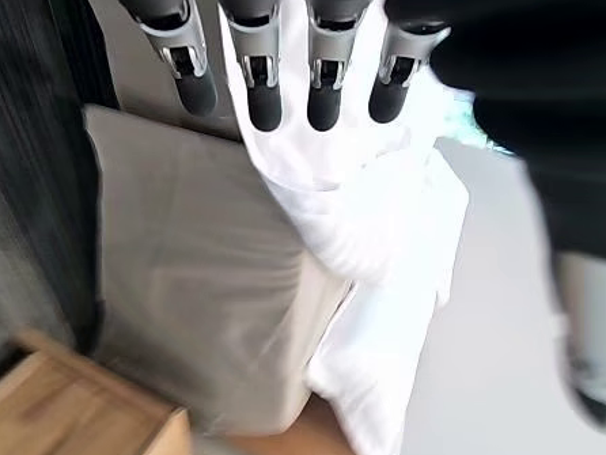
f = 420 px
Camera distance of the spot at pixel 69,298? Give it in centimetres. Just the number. 99.8
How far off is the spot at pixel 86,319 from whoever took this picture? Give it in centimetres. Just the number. 106.8
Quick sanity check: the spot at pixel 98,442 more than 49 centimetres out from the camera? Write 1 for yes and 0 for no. 1
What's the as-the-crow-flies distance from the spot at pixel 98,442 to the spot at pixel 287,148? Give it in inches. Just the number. 26.0
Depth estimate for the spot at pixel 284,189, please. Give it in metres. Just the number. 0.437
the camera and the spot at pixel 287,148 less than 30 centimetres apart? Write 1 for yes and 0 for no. 0
